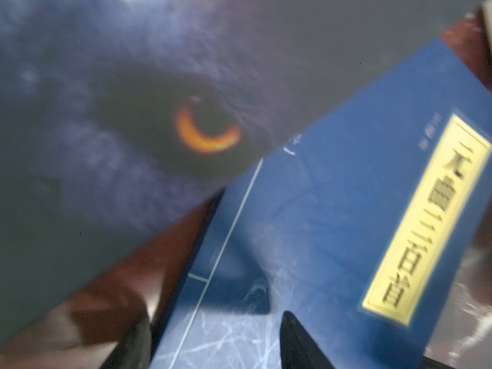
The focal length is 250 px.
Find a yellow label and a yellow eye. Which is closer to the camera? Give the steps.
Yellow label: at (462, 151), depth ≈ 11.3 cm
Yellow eye: at (205, 144), depth ≈ 6.9 cm
Comparison: 6.9 < 11.3
Closer to the camera: yellow eye
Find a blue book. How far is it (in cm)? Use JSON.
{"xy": [338, 236], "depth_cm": 10.3}
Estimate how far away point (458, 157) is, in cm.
11.3
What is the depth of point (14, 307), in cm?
6.5
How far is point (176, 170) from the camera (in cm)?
6.8
